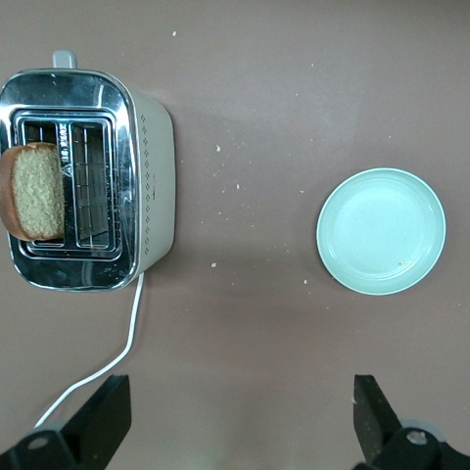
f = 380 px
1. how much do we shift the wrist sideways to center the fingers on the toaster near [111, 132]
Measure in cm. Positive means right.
-15.7
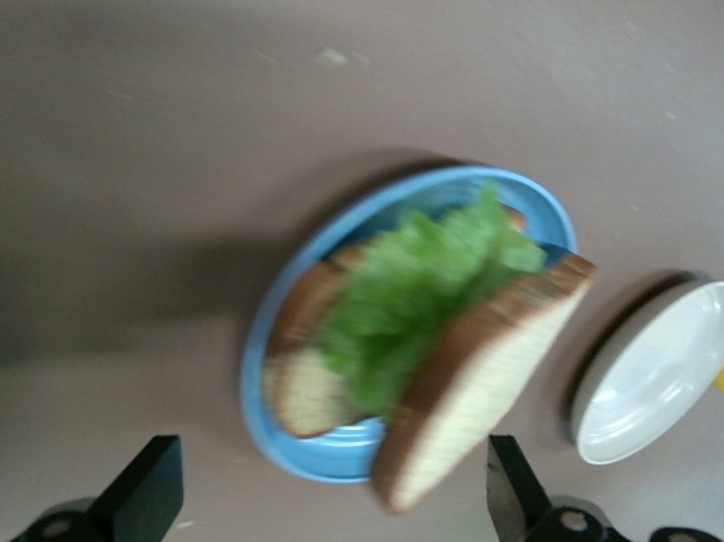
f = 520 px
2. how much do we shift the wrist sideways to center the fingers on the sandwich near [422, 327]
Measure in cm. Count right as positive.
3.2
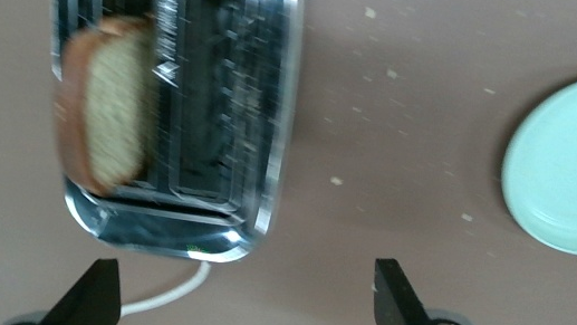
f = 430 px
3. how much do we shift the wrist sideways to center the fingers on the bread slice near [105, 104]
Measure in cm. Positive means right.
-9.2
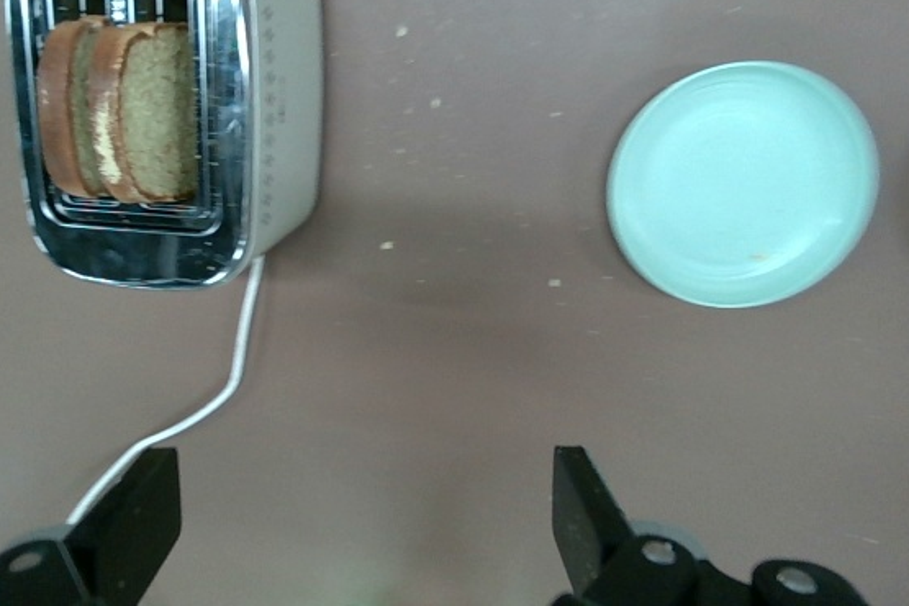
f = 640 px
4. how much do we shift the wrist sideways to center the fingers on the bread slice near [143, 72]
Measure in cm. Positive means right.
-13.8
